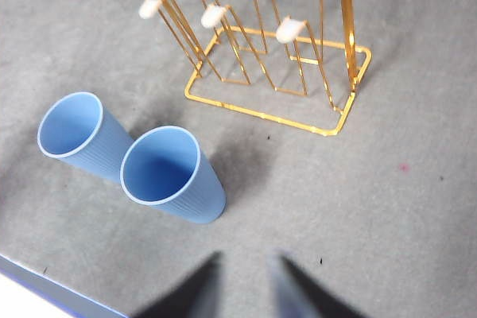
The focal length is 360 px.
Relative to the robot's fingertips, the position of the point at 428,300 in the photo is lower.
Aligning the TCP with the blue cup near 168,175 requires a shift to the left.
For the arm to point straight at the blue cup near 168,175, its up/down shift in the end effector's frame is 6 centimeters down.
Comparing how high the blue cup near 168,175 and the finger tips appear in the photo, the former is higher.
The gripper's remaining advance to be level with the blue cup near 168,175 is 26 centimeters.
